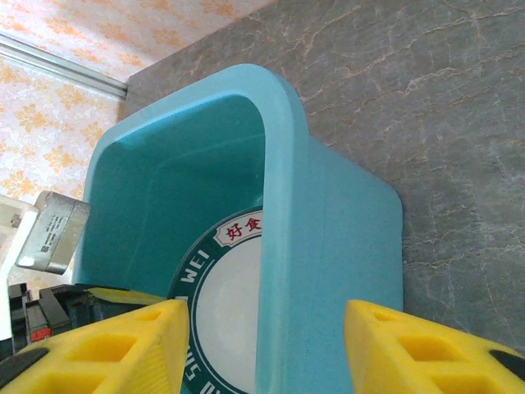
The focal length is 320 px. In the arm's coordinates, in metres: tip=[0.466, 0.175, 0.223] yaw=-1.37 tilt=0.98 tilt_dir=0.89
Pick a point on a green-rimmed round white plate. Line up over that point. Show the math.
Green-rimmed round white plate: at (217, 272)
Going straight down, the gripper lands at: (455, 288)
Offset right in the image ≈ -0.136 m
Offset up in the image ≈ 0.011 m
Image right, in the arm's axes = (cos(yaw), sin(yaw)) = (cos(-1.37), sin(-1.37)) = (0.199, -0.980)
Image up, in the arm's axes = (-sin(yaw), cos(yaw)) = (0.980, 0.199)
Move = offset right · image right + offset up · image up = -0.136 · (0.199, -0.980) + 0.011 · (0.980, 0.199) = (-0.016, 0.135) m
Goal = tip + move = (0.466, 0.175) + (-0.016, 0.135) = (0.450, 0.310) m
Length of the move = √((-0.016)² + 0.135²) = 0.136 m
Lined up before moving (within 0.02 m)? 0.136 ≥ 0.02, so no
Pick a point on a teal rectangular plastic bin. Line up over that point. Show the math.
Teal rectangular plastic bin: at (223, 147)
Going straight down, the gripper lands at: (455, 288)
Offset right in the image ≈ -0.112 m
Offset up in the image ≈ 0.103 m
Image right, in the arm's axes = (cos(yaw), sin(yaw)) = (cos(-1.37), sin(-1.37)) = (0.199, -0.980)
Image up, in the arm's axes = (-sin(yaw), cos(yaw)) = (0.980, 0.199)
Move = offset right · image right + offset up · image up = -0.112 · (0.199, -0.980) + 0.103 · (0.980, 0.199) = (0.079, 0.130) m
Goal = tip + move = (0.466, 0.175) + (0.079, 0.130) = (0.545, 0.305) m
Length of the move = √(0.079² + 0.130²) = 0.152 m
Lined up before moving (within 0.02 m)? 0.152 ≥ 0.02, so no
